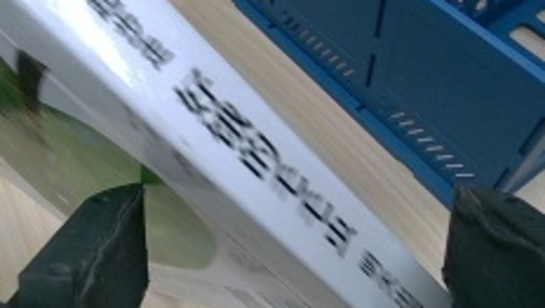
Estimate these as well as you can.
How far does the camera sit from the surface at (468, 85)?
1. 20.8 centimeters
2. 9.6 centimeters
1

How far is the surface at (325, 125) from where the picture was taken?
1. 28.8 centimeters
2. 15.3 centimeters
1

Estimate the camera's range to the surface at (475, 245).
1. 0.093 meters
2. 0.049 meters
1

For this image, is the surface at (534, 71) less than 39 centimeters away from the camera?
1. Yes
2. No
1

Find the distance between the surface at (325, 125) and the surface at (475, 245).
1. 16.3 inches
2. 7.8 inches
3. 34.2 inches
2

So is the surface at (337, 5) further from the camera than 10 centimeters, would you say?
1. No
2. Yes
2

